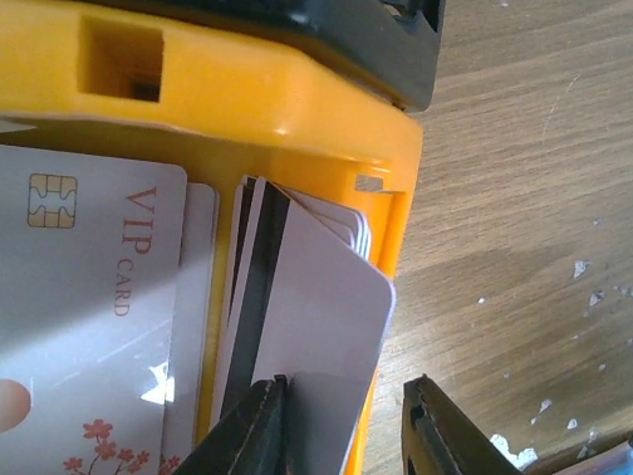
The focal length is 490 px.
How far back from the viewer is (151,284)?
11.3 centimetres

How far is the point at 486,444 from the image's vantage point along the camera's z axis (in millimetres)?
65

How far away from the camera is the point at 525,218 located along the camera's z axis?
157 millimetres

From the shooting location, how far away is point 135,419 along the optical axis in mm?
119

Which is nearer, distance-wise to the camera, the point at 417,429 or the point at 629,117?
the point at 417,429

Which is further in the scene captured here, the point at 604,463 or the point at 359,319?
the point at 604,463

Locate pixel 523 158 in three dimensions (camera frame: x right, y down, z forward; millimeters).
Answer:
(65, -25, 152)

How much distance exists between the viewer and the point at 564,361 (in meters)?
0.176

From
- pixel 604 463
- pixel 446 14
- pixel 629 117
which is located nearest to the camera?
pixel 446 14

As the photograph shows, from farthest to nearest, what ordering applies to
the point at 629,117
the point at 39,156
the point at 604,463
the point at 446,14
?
1. the point at 604,463
2. the point at 629,117
3. the point at 446,14
4. the point at 39,156

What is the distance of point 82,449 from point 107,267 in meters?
0.045

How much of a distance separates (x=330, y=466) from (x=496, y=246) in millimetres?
102

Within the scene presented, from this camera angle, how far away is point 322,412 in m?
0.080

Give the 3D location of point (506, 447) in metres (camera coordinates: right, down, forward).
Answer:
(0.070, 0.077, 0.177)

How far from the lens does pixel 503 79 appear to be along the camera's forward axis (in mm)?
144

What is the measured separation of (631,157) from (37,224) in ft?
0.586

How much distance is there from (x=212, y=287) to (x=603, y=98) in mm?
136

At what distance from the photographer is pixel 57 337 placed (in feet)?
0.362

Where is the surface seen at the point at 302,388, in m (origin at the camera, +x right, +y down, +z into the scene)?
(-0.002, 0.026, 0.086)

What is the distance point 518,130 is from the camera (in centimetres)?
14.9

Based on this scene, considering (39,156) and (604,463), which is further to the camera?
(604,463)

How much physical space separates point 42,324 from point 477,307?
0.123 meters

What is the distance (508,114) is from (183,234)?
0.101 metres
